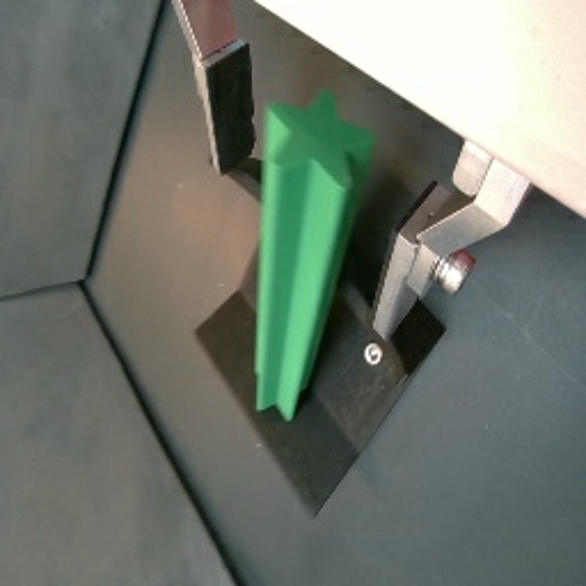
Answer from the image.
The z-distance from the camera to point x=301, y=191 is 110 mm.
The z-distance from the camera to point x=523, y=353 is 173 mm.
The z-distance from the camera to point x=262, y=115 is 246 mm.
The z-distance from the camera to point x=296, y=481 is 211 mm.
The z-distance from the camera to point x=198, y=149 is 283 mm.
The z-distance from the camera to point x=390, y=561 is 220 mm.
